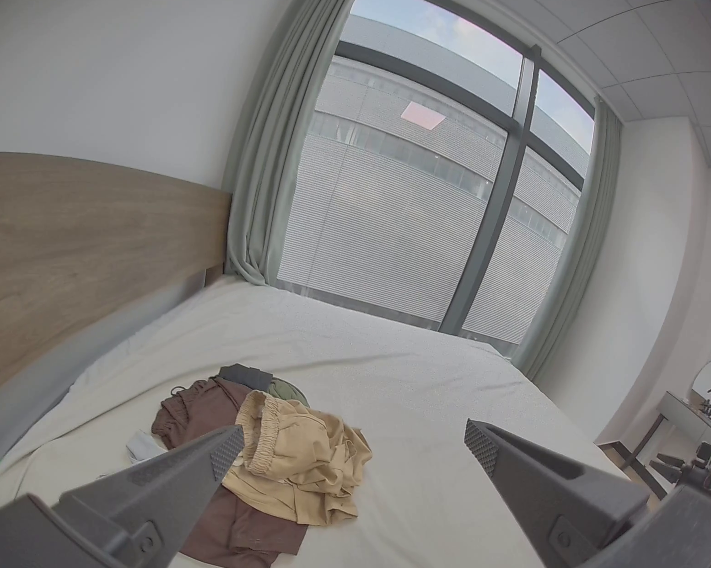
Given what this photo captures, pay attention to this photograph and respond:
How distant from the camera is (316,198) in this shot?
1.385 metres

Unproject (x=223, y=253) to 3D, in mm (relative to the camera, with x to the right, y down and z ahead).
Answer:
(-729, -179, 1217)

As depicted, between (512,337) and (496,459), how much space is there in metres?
2.132

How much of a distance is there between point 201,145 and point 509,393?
1809 millimetres

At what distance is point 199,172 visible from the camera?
0.874 metres

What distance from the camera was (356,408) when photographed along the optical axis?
61.7 cm

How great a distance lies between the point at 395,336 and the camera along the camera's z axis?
1254 millimetres

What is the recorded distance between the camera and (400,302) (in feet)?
5.432

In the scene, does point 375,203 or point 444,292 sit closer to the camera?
point 375,203

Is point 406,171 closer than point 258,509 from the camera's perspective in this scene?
No

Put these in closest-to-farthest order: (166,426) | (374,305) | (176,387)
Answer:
(166,426)
(176,387)
(374,305)

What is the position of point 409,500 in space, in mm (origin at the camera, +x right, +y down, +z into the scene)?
(118, 450, 372)

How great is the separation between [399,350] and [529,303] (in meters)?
1.374

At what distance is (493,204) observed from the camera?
1.515 m

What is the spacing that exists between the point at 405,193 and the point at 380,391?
121.3cm

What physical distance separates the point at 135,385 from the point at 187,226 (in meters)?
0.653

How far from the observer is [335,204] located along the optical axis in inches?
55.64

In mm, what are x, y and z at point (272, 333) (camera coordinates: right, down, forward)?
(-319, 187, 866)

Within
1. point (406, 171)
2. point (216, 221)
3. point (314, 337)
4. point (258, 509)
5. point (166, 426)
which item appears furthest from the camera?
point (406, 171)

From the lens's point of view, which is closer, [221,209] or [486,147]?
[221,209]

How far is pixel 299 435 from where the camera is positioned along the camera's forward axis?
33.6 centimetres

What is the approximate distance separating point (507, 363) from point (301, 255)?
1.540 m

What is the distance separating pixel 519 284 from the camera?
163.7cm
